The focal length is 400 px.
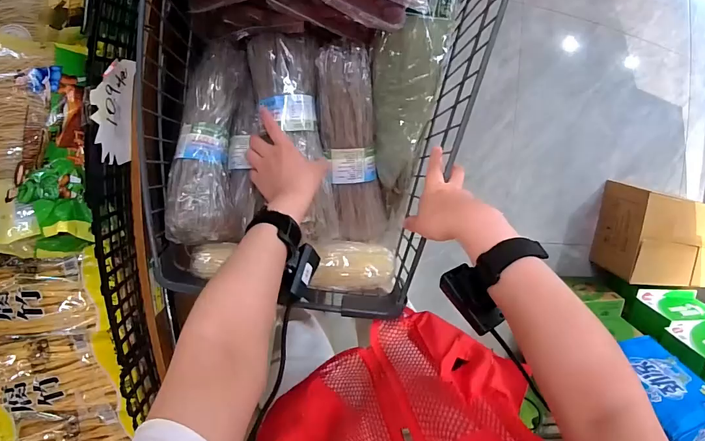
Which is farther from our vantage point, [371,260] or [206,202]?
[371,260]

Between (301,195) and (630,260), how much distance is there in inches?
43.29

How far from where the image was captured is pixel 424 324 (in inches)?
20.56

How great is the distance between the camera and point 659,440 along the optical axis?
0.178 meters

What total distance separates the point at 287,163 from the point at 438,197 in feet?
0.628

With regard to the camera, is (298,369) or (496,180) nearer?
(298,369)

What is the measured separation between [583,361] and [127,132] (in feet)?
1.910

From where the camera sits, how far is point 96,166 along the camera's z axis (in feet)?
1.352

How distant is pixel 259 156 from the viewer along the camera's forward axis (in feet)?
1.696

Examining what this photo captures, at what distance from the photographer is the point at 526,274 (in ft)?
0.999

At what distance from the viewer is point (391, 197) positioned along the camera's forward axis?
62.9cm

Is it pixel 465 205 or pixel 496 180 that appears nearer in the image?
pixel 465 205

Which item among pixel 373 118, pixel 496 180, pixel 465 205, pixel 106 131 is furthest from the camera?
pixel 496 180

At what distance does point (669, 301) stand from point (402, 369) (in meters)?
1.179

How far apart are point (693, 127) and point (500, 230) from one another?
5.147 feet

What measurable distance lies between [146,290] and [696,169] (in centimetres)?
192.9

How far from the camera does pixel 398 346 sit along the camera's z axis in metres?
0.514

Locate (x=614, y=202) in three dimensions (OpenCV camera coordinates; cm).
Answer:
(91.4, -6.9, 119.4)

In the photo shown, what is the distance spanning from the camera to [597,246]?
4.099ft

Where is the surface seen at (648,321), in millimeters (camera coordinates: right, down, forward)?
(903, 316, 964)

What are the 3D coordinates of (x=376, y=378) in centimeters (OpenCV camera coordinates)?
(2.6, 19.0, 46.0)

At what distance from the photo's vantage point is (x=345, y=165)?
1.903ft

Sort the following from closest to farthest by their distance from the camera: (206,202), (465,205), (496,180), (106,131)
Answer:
(465,205) → (106,131) → (206,202) → (496,180)
